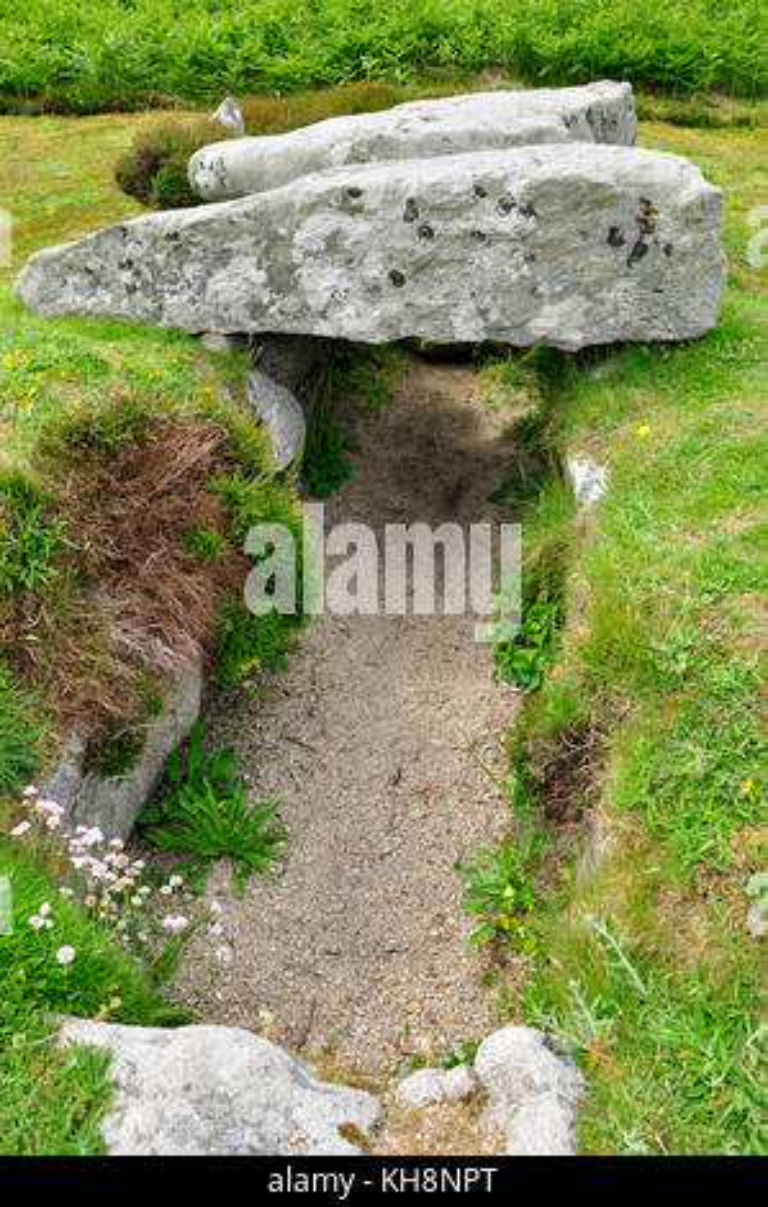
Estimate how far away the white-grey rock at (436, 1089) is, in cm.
354.7
